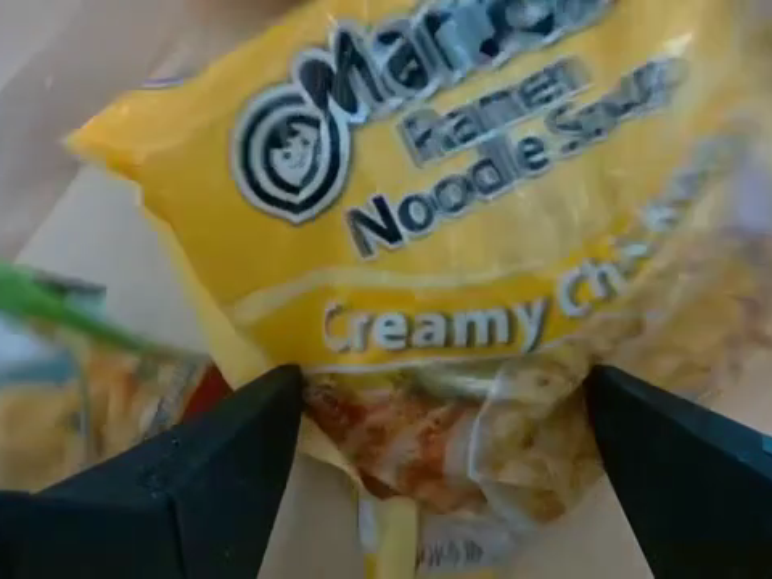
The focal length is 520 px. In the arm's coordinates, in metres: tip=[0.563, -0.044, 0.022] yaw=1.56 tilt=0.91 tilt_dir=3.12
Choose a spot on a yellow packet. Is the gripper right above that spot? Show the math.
Yellow packet: at (480, 190)
Spot straight below the gripper: (442, 385)
Gap right in the image: about 0.004 m
Gap up in the image: about 0.021 m
Image right, in the arm's axes = (cos(yaw), sin(yaw)) = (cos(1.56), sin(1.56)) = (0.011, 1.000)
Image up, in the arm's axes = (-sin(yaw), cos(yaw)) = (-1.000, 0.011)
Move = gap right * image right + gap up * image up = 0.004 * (0.011, 1.000) + 0.021 * (-1.000, 0.011) = (-0.021, 0.004) m
Target = tip + move = (0.563, -0.044) + (-0.021, 0.004) = (0.542, -0.040) m
Distance to move = sqrt((-0.021)^2 + 0.004^2) = 0.021 m
Lined up (within 0.02 m)? 0.021 >= 0.02, so no
